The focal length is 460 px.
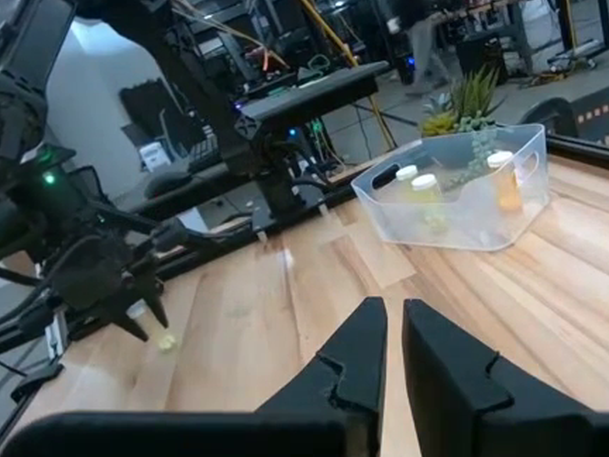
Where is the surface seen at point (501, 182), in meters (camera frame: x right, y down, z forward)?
(0.182, -0.042, 0.405)

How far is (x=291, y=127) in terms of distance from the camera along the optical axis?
1237mm

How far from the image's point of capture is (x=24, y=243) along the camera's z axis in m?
0.434

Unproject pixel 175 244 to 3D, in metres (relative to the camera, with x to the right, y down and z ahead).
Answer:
(-0.133, 0.017, 0.495)

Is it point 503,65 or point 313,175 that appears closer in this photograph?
point 313,175

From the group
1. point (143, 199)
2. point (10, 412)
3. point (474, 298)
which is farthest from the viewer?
point (143, 199)

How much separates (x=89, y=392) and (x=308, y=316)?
26.3 cm

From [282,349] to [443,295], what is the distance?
6.33 inches

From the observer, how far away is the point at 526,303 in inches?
13.60

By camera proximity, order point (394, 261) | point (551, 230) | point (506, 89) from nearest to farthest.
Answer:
point (551, 230) < point (394, 261) < point (506, 89)

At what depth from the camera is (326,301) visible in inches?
19.16

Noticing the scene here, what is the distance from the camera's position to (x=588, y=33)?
13.130ft

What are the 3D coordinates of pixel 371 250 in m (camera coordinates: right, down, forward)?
(0.082, 0.027, 0.550)

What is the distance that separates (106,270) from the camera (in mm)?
441

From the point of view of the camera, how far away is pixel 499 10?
3898 millimetres

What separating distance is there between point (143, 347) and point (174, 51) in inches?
14.82

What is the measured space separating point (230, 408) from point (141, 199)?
882 millimetres

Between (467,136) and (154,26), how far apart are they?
0.414 m

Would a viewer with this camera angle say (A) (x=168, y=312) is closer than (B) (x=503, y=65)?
Yes

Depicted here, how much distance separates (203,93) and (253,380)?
1.344ft

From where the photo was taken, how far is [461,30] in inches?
155.55

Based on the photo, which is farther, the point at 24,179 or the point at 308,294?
the point at 308,294

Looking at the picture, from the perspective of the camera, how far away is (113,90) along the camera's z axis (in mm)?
4499
